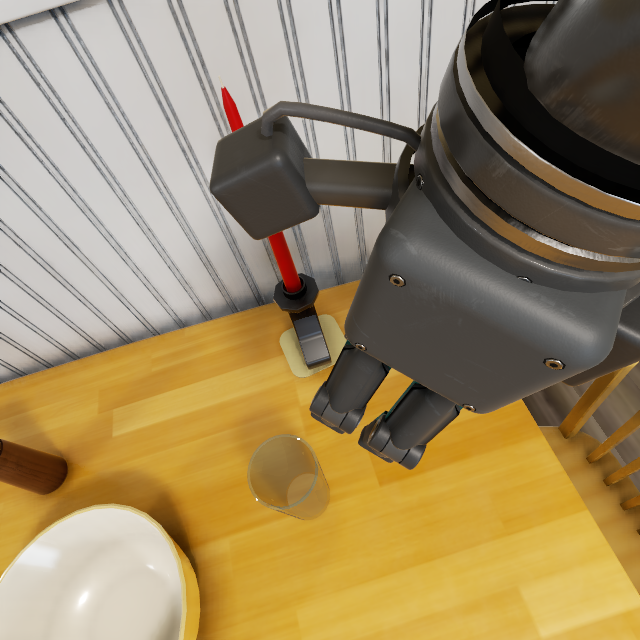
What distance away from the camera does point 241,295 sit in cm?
73.3

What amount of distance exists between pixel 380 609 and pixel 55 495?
0.480 metres

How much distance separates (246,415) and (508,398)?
0.546 metres

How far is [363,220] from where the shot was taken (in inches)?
26.21

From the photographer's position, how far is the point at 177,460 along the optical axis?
0.597 meters

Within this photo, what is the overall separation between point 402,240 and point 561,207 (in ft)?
0.098

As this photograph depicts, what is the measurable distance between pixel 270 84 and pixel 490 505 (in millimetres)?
561

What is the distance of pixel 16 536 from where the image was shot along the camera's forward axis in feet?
1.888

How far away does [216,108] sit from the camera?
0.468 metres

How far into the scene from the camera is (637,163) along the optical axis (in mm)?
57

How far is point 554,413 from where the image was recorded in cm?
130.4

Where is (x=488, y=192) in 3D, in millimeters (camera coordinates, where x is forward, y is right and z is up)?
(76, 31, 24)

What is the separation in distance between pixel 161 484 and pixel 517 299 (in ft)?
2.008

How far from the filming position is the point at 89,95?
425 mm

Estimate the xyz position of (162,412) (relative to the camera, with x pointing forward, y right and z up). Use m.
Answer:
(0.644, -0.248, -0.145)

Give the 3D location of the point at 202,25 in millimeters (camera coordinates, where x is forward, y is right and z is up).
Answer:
(402, -116, 290)

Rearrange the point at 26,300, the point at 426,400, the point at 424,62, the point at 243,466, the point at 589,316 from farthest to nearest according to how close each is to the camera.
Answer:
the point at 26,300
the point at 243,466
the point at 424,62
the point at 426,400
the point at 589,316

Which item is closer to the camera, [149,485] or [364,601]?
[364,601]

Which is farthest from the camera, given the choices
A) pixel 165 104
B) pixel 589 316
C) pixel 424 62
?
pixel 424 62

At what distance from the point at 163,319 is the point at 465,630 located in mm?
620

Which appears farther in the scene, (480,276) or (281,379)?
(281,379)

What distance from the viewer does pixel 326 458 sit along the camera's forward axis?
1.849 ft

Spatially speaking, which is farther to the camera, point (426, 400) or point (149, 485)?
point (149, 485)
